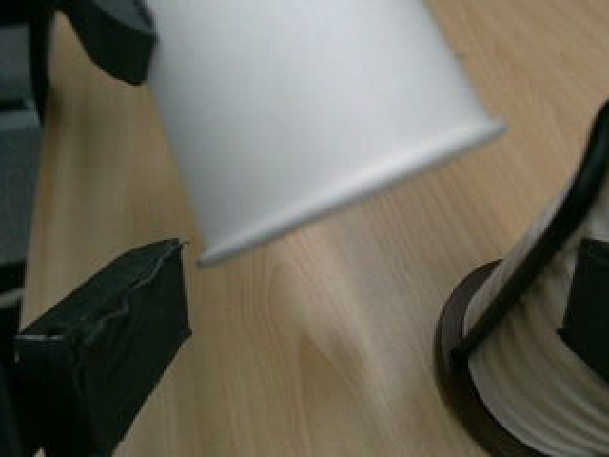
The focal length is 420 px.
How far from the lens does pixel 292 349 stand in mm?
199

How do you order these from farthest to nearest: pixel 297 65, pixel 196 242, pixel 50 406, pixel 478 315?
pixel 196 242 > pixel 478 315 > pixel 297 65 > pixel 50 406

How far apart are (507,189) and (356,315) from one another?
13.4cm

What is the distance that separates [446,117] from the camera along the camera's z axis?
78 mm

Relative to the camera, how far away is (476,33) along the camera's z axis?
366mm

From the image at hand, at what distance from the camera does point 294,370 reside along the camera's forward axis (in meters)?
0.193

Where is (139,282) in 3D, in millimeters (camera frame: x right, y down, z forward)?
(-27, 9, 71)

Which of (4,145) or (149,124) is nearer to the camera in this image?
(149,124)

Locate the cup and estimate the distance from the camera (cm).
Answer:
(316, 115), 7.6 cm

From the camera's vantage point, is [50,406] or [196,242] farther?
[196,242]

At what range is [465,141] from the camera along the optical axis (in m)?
0.076

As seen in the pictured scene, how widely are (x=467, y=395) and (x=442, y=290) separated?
57 millimetres

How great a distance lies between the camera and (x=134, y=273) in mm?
73

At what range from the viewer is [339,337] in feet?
0.662

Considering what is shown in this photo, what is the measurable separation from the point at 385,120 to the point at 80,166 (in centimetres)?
24.5

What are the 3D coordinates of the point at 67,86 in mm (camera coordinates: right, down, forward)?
(-169, -102, 310)

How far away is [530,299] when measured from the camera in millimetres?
127

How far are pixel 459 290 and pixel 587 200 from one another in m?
0.115
